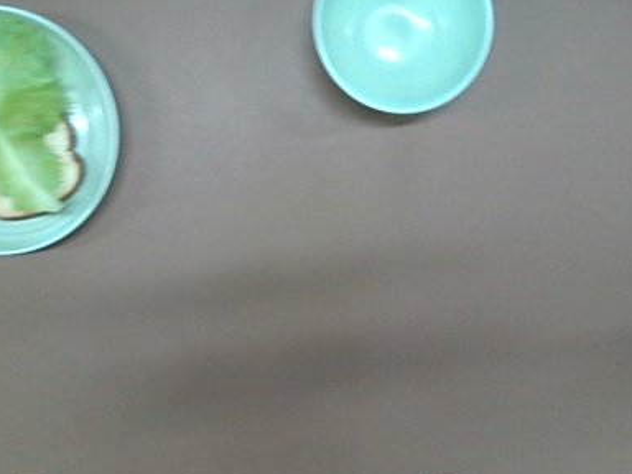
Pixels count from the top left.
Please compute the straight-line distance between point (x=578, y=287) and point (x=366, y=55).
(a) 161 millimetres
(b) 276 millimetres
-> b
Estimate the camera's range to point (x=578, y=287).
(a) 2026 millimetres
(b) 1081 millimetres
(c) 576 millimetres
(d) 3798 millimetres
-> c
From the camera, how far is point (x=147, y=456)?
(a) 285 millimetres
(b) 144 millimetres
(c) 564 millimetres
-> c
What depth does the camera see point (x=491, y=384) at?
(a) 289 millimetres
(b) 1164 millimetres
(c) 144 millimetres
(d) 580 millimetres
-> d
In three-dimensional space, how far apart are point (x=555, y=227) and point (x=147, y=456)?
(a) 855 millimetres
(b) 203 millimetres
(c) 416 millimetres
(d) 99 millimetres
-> c
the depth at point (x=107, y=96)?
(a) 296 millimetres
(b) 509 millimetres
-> b
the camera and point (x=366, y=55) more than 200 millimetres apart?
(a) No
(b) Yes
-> b
